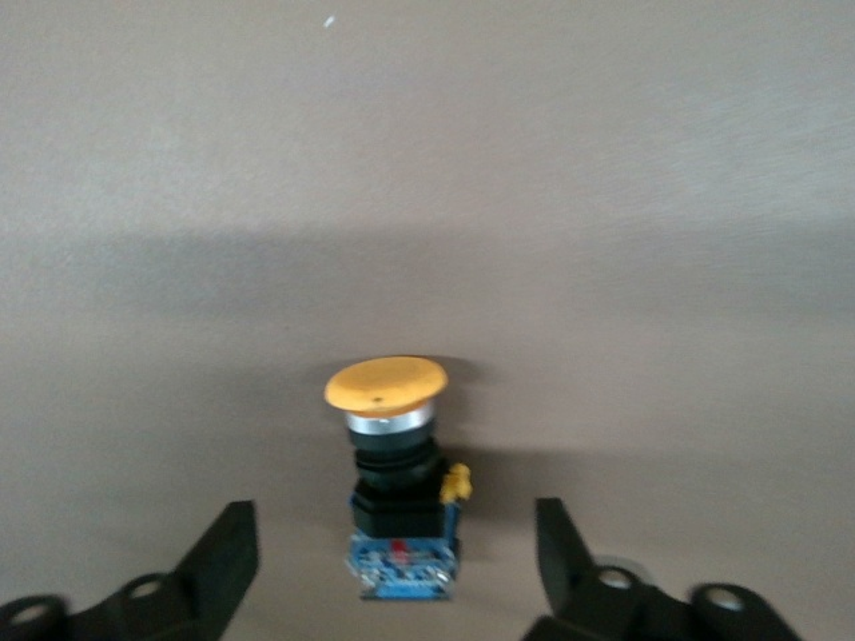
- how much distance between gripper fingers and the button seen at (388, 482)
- 9 millimeters away.
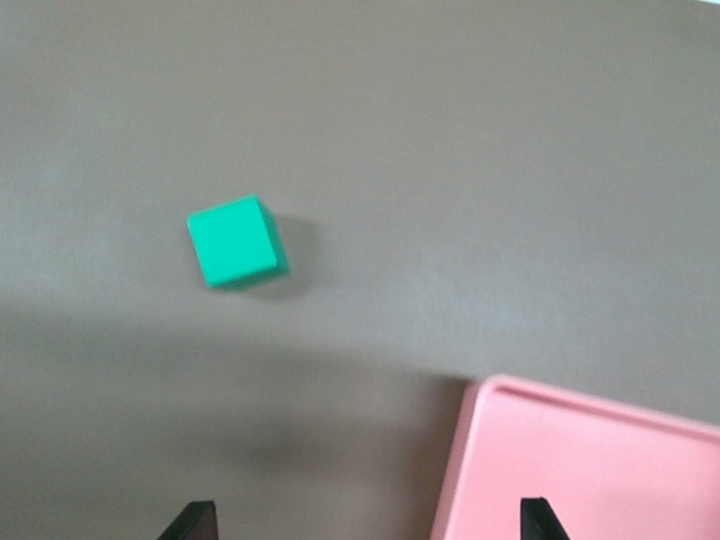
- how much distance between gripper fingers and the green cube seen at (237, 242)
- 227 millimeters away.
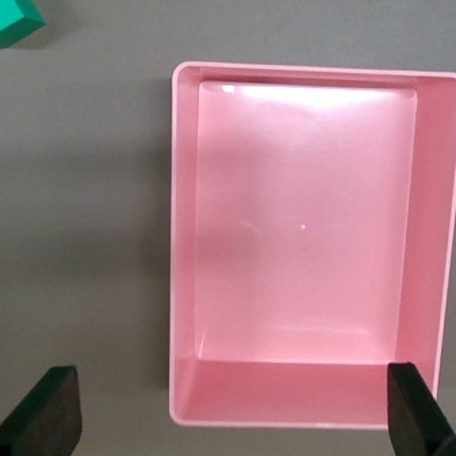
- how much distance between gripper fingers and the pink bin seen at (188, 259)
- 352 millimeters away.
